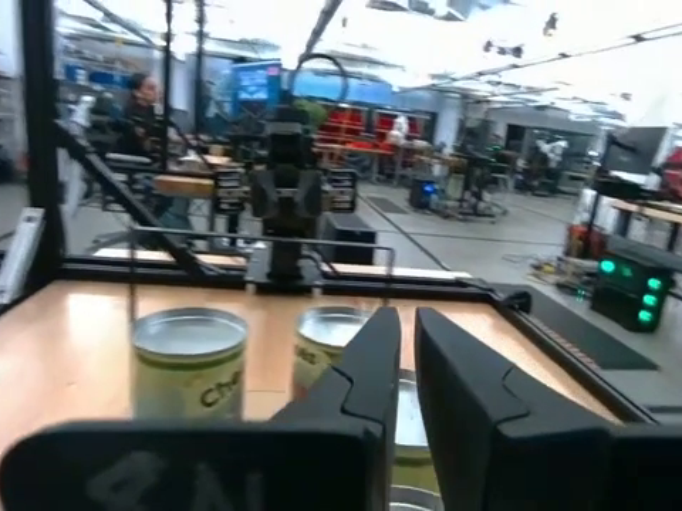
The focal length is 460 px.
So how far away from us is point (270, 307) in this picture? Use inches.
Somewhere near 25.0 in.
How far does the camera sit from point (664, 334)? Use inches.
Roughly 108.9 in.
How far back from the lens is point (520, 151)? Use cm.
Looks like 488.8 cm.
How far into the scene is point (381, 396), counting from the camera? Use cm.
Roughly 6.6 cm from the viewpoint.
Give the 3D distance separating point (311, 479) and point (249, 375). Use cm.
Roughly 45.0 cm in a straight line.
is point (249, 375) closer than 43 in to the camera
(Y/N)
Y
